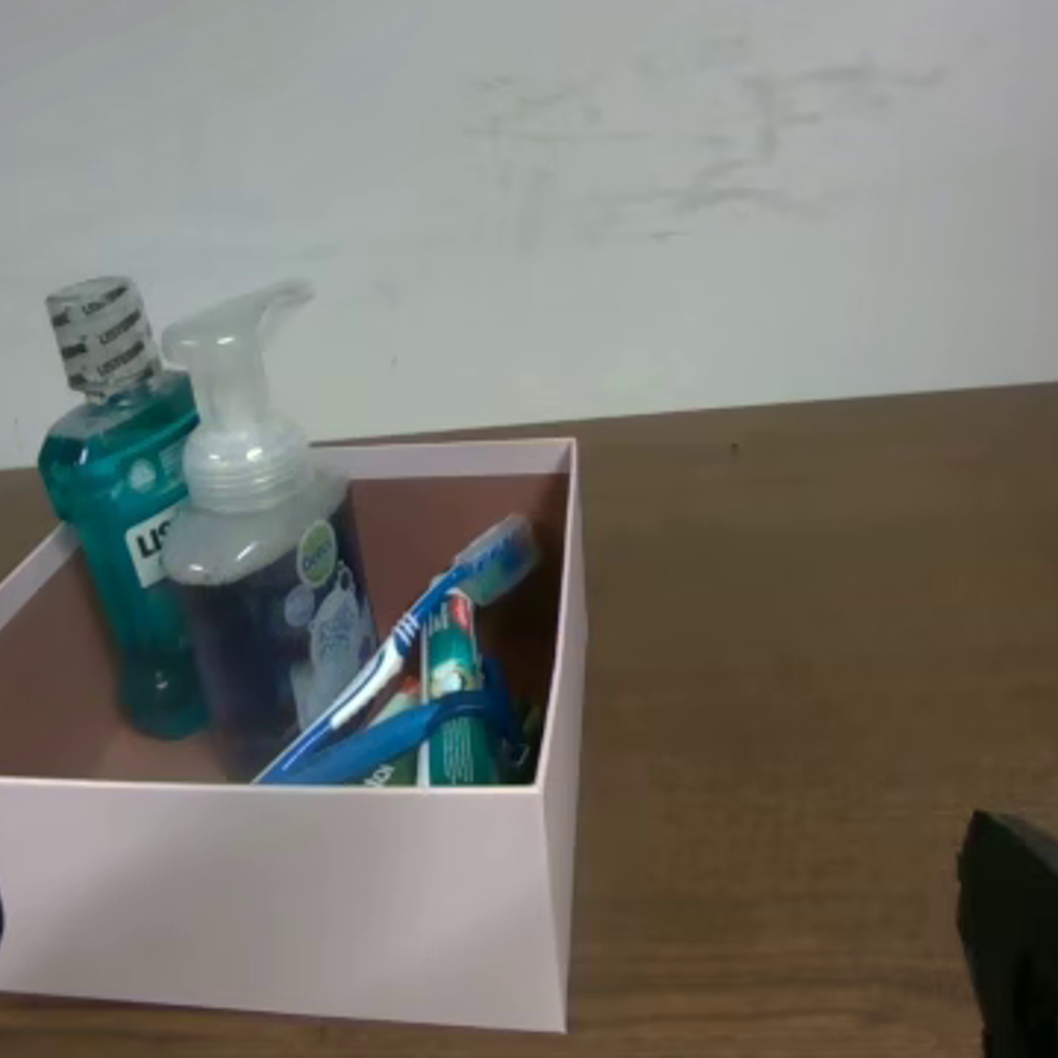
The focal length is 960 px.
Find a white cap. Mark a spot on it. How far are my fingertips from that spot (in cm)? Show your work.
Where the fingertips would meet: at (450, 875), depth ≈ 9.5 cm
White cap: at (98, 318), depth ≈ 33.0 cm
Ahead = object depth - fingertip depth = 33.0 - 9.5 = 23.5 cm
Right of the fingertips ≈ -12.3 cm
Down from the fingertips ≈ -10.7 cm
Straight-line distance = sqrt(ahead^2 + right^2 + down^2) = sqrt(23.5^2 + (-12.3)^2 + (-10.7)^2) = 28.6 cm
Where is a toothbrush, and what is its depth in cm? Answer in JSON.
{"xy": [498, 559], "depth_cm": 38.7}
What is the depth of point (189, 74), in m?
0.54
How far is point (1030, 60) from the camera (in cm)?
51.1
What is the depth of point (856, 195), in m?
0.55
